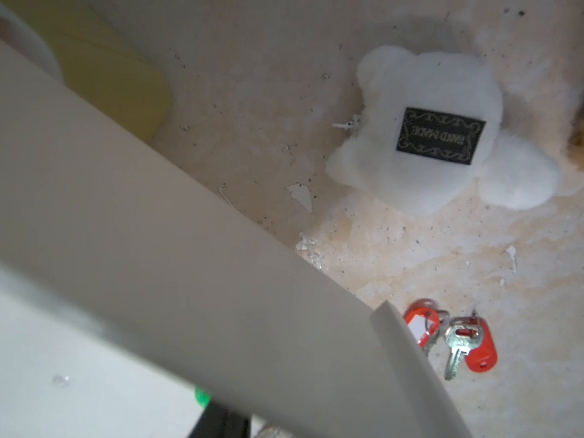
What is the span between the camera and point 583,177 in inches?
6.53

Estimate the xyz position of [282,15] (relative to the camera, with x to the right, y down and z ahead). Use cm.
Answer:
(-0.5, -9.5, 13.0)

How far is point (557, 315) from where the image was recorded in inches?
7.88

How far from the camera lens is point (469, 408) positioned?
0.752 ft

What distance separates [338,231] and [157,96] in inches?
4.89

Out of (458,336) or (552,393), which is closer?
(458,336)

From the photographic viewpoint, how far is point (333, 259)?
0.177 meters

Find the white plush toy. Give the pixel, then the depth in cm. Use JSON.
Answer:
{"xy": [398, 179], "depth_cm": 12.2}

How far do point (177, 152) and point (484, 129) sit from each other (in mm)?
151

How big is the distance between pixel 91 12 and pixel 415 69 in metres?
0.152

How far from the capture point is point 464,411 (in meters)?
0.230

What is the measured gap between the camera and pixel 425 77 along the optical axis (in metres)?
0.112

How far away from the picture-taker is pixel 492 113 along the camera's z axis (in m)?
0.117

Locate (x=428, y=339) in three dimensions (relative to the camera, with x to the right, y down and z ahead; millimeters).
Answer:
(98, 81, 199)

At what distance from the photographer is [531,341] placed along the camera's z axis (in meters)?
0.207

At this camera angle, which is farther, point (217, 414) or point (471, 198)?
point (471, 198)

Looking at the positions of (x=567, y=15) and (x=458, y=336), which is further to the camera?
(x=458, y=336)

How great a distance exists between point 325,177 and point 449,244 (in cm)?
9.2
